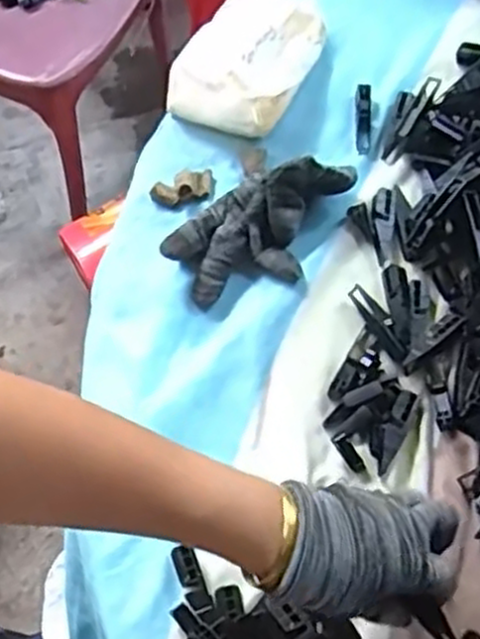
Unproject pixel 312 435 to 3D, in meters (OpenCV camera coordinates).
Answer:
(0.053, 0.085, 0.563)

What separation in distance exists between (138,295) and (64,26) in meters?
0.922

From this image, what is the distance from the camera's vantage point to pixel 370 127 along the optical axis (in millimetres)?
692

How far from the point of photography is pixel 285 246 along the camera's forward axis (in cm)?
63.3

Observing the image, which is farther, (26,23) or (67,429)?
(26,23)

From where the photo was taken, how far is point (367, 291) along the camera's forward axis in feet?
2.032

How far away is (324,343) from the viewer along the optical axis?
1.950 feet

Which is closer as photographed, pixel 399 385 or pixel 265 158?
pixel 399 385

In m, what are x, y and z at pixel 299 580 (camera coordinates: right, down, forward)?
(0.031, 0.138, 0.402)

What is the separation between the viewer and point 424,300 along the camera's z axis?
607 mm

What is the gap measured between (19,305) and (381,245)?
1.092 metres

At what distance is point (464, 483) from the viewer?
540mm

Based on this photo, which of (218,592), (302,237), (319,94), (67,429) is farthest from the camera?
(319,94)

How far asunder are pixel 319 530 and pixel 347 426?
0.513 feet

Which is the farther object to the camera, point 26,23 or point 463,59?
point 26,23

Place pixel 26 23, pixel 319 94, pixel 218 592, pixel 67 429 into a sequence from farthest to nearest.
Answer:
pixel 26 23
pixel 319 94
pixel 218 592
pixel 67 429

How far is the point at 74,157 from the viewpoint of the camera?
1.448 m

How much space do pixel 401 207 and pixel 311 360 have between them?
15.7 cm

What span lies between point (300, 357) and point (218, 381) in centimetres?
6.5

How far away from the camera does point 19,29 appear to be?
4.533ft

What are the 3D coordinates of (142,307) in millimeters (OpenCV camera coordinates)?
(-77, -9, 616)

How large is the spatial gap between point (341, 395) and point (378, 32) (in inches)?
15.00

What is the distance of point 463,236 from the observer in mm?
632
